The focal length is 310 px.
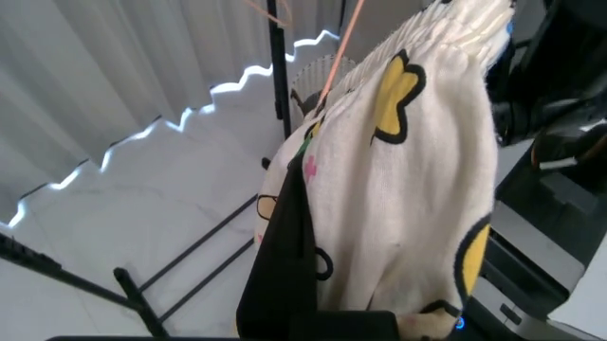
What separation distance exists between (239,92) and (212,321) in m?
1.071

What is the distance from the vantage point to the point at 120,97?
117.4 centimetres

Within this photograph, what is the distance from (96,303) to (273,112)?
1.072 metres

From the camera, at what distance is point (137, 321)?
3.308 ft

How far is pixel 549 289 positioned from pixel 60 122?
1423mm

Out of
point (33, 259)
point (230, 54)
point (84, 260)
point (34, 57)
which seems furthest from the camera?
point (230, 54)

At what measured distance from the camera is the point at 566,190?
18.71 inches

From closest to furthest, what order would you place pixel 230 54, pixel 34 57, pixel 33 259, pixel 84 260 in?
1. pixel 33 259
2. pixel 34 57
3. pixel 84 260
4. pixel 230 54

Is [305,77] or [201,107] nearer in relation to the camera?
[305,77]

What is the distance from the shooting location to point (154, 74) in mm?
1185

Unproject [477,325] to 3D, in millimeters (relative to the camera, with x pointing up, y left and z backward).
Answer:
(-202, -234, -400)

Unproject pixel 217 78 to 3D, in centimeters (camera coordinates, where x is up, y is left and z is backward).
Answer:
(45.6, 39.7, -148.5)

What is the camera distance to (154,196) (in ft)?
4.216

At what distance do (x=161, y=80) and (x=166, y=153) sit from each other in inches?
12.84

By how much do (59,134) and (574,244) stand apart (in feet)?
4.840

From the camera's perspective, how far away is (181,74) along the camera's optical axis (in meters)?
1.284

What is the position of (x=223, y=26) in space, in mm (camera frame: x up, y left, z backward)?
(598, 312, -1250)

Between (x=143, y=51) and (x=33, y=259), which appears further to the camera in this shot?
(x=143, y=51)

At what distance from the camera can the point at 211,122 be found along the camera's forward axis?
1.491m

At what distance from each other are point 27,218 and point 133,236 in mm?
410

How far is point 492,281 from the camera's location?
0.420 metres

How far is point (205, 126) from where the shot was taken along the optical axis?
1.476m

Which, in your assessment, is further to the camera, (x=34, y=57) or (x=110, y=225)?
(x=110, y=225)
